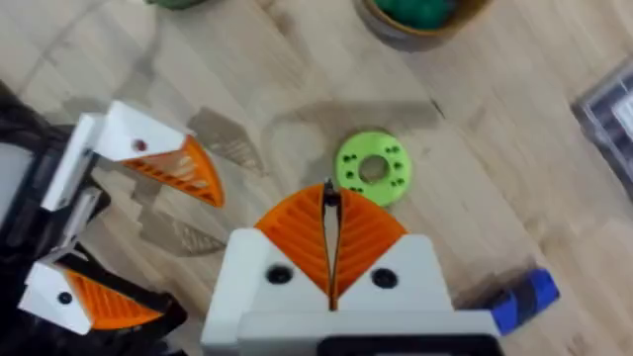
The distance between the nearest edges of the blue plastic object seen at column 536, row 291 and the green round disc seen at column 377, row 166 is 175 mm.
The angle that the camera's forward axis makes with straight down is 12°.
